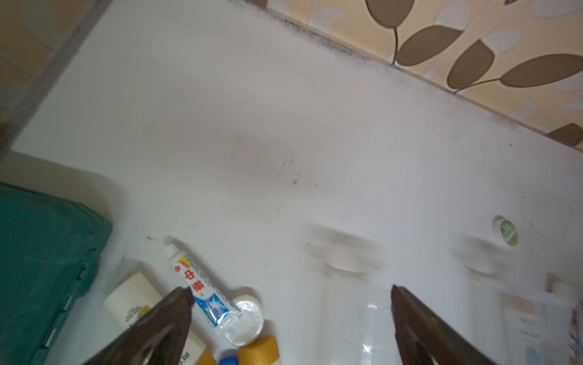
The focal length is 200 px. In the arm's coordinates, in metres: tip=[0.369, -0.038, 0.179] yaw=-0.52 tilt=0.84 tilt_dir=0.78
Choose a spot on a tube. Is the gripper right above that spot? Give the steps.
Tube: at (199, 287)
Going straight down, the gripper lands at: (251, 271)
Offset right in the picture ≈ -0.056 m
Offset up in the picture ≈ -0.013 m
Picture right, in the arm's axes = (cos(yaw), sin(yaw)) = (cos(-0.52), sin(-0.52)) = (0.868, -0.497)
Picture up, in the arm's axes = (-sin(yaw), cos(yaw)) = (0.497, 0.868)
Move = offset right × picture right + offset up × picture up = -0.056 × (0.868, -0.497) + (-0.013) × (0.497, 0.868) = (-0.055, 0.017) m
Goal = tip + move = (0.369, -0.038) + (-0.055, 0.017) = (0.314, -0.021) m
Distance to move = √((-0.055)² + 0.017²) = 0.058 m
Lined up (within 0.02 m)? 0.058 ≥ 0.02, so no
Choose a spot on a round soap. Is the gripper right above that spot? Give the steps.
Round soap: at (247, 317)
Going straight down, the gripper lands at: (251, 271)
Offset right in the picture ≈ -0.002 m
Offset up in the picture ≈ -0.044 m
Picture right, in the arm's axes = (cos(yaw), sin(yaw)) = (cos(-0.52), sin(-0.52)) = (0.868, -0.497)
Picture up, in the arm's axes = (-sin(yaw), cos(yaw)) = (0.497, 0.868)
Move = offset right × picture right + offset up × picture up = -0.002 × (0.868, -0.497) + (-0.044) × (0.497, 0.868) = (-0.024, -0.037) m
Goal = tip + move = (0.369, -0.038) + (-0.024, -0.037) = (0.345, -0.075) m
Distance to move = √((-0.024)² + (-0.037)²) = 0.044 m
Lined up (within 0.02 m)? 0.044 ≥ 0.02, so no
